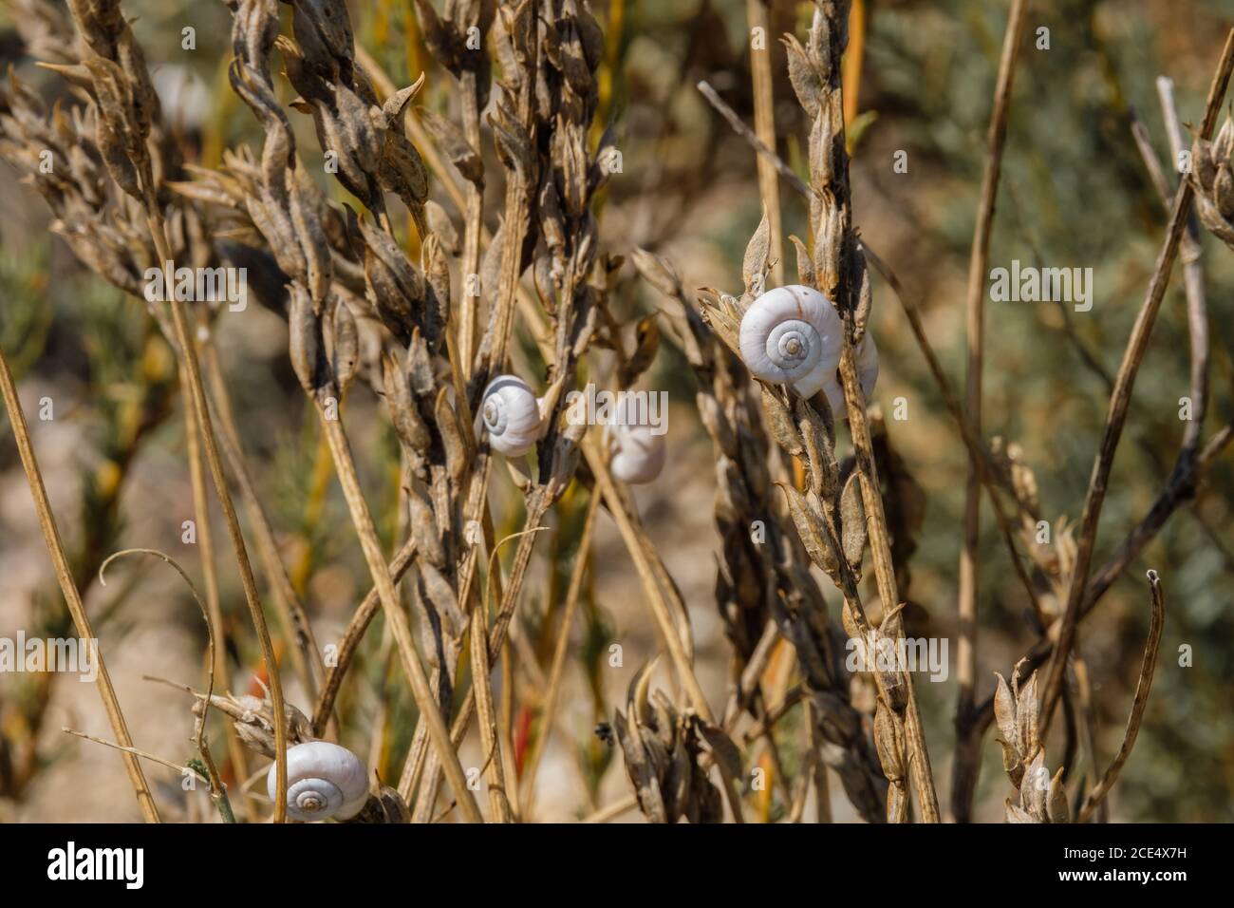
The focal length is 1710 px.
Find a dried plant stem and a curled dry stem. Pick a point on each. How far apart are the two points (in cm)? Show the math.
Dried plant stem: at (231, 512), depth ≈ 23.0 cm
Curled dry stem: at (210, 682), depth ≈ 23.3 cm
Gap across the image ≈ 2.4 cm
Depth gap = 23.3 − 23.0 = 0.3 cm
Distance = √(gap across the image² + depth gap²) = √(2.4² + 0.3²) = 2.4 cm
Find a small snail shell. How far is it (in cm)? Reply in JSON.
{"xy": [793, 337], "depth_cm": 22.7}
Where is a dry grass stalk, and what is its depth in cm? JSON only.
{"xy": [1135, 702], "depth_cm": 24.0}
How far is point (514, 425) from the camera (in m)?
0.256
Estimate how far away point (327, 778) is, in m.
0.239
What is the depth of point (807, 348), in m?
0.228
